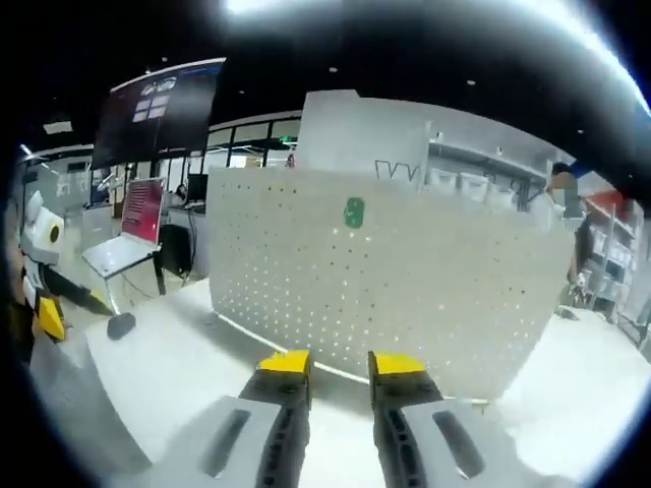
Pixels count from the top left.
Q: Identify whichever of the surface at [201, 385] and the surface at [358, 95] lies farther from the camera. Use a full sentence.
A: Of the surface at [201, 385] and the surface at [358, 95], the camera is farther from the surface at [358, 95].
Q: Please tell me the depth of the surface at [170, 168] as seen from the camera. (Unit: metres) Use a full sentence.
A: The depth of the surface at [170, 168] is 3.79 metres.
Q: Please determine whether the surface at [275, 180] is closer to the camera than the surface at [516, 193].
A: yes
